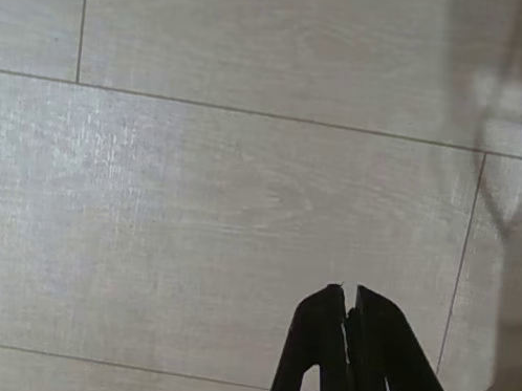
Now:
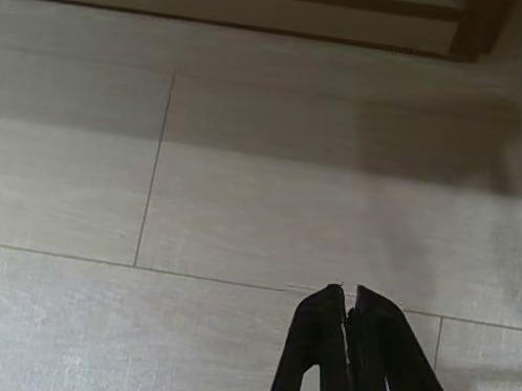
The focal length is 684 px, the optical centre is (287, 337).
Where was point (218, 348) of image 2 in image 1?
[195, 195]
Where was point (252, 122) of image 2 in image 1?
out of view
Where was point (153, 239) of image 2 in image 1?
[99, 41]
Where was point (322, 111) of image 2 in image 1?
out of view
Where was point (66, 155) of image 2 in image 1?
out of view
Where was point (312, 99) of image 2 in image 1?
out of view
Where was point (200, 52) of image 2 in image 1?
out of view
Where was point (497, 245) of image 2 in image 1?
out of view
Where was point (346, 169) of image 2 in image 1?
out of view
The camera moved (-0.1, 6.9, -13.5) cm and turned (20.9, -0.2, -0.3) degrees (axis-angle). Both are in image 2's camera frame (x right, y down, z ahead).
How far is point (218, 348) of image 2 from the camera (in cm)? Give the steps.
Match in image 1: (195, 195)
Lens distortion: small
Corrected for the turn = (195, 195) rotated by (-20.9, 0.2, 0.3) degrees = (198, 447)
Disparity in y = 447 − 348 = 99 px
Pixels from centre = 447 − 337 = 110 px
Depth = (focal length × move down − pixels from centre × move ahead) ÷ disparity = (684 × 6.9 − 110 × (-13.5)) ÷ 99 = (4719.6 − (-1485)) ÷ 99 = 6204.6 ÷ 99 = 62.7 cm
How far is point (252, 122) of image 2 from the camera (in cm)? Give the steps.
Match in image 1: out of view, so can't triangulate
Depth by eye ≈ 65.4 cm
